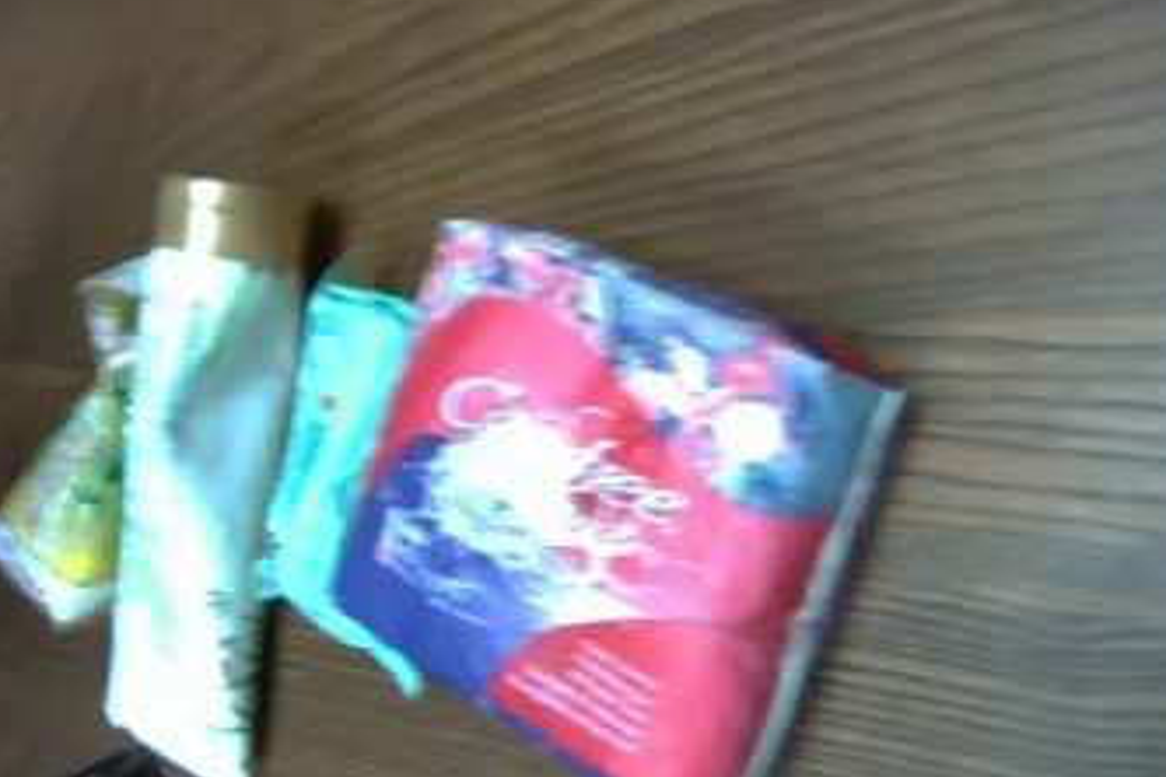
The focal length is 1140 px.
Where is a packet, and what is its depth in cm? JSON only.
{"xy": [635, 439], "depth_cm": 27.7}
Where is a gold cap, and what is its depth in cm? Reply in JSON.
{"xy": [225, 218], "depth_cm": 37.6}
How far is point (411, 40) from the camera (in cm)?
40.6
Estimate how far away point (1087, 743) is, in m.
0.273
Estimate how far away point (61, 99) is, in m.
0.510
